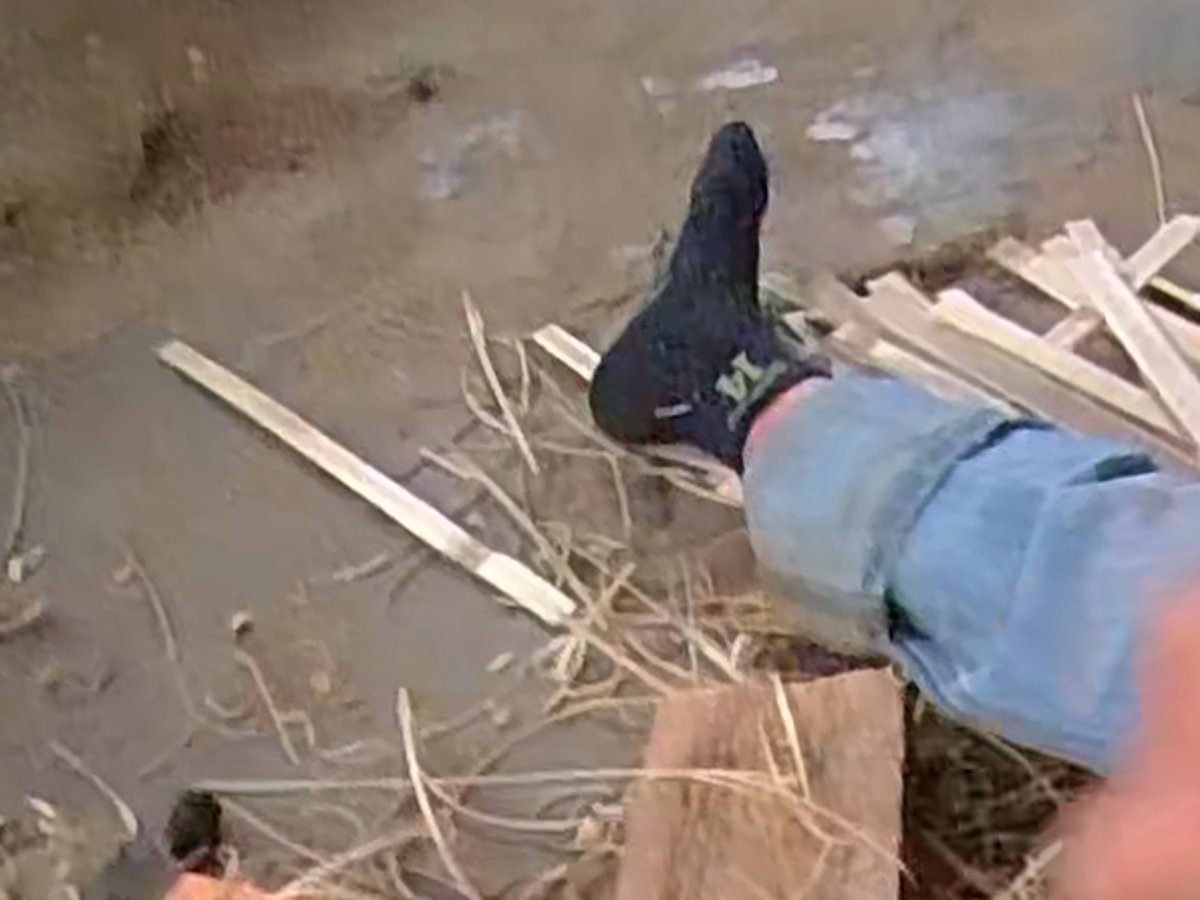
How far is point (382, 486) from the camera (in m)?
0.915
